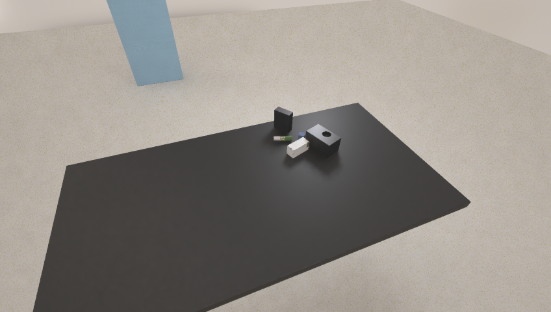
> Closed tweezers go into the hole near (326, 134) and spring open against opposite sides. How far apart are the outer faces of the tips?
1.3 inches.
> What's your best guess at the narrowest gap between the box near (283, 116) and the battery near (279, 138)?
1.3 inches.
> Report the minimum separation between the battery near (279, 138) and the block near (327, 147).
1.9 inches.
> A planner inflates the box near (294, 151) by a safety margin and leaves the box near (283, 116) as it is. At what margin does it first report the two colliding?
3.3 inches.
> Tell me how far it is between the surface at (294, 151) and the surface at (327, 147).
4.5 inches.
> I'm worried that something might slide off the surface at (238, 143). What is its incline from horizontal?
0°.
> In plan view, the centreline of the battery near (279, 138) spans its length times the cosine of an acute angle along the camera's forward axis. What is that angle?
85°.
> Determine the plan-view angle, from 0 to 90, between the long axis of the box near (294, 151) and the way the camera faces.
49°.
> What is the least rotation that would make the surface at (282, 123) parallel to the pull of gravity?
0°.
